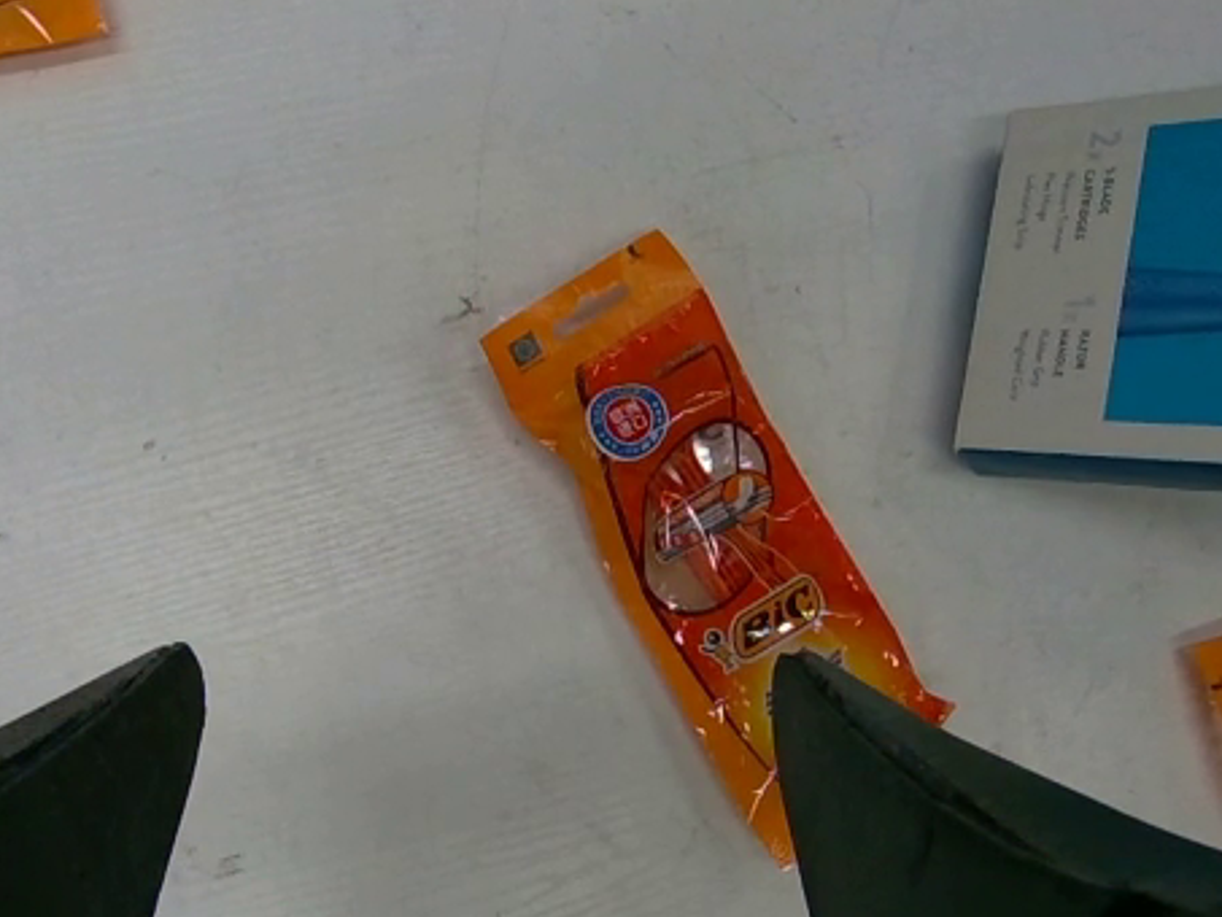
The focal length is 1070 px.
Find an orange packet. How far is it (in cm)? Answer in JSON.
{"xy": [732, 573], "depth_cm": 32.5}
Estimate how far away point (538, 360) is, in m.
0.312
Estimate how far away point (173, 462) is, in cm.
32.6
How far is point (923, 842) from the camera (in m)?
0.095
